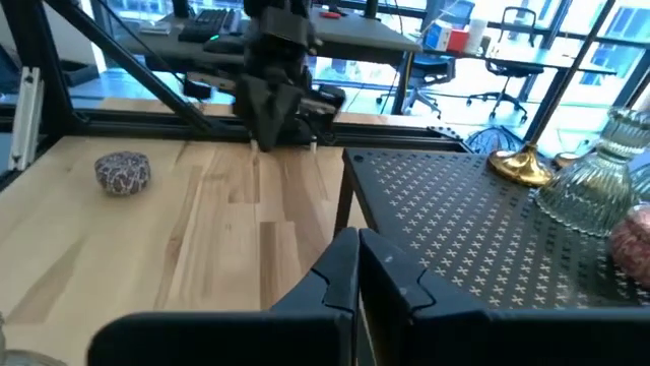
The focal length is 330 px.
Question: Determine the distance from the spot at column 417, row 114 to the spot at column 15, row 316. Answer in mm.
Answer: 3366 mm

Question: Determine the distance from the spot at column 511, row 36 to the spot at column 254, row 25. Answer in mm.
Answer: 3948 mm

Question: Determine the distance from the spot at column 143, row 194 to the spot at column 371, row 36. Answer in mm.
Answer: 764 mm

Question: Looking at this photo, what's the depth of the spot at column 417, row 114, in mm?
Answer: 3333 mm

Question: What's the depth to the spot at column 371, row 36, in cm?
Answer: 94 cm

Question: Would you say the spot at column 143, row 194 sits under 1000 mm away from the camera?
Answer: Yes

